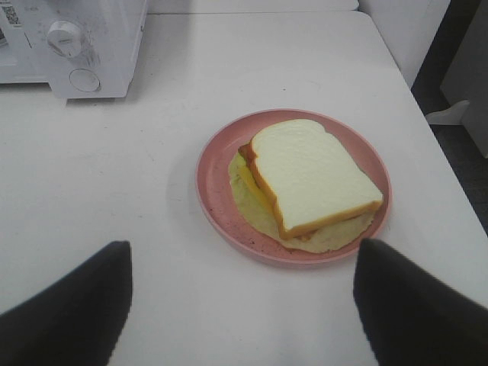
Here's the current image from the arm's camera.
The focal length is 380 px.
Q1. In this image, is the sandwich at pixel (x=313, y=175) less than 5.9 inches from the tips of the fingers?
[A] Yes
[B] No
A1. B

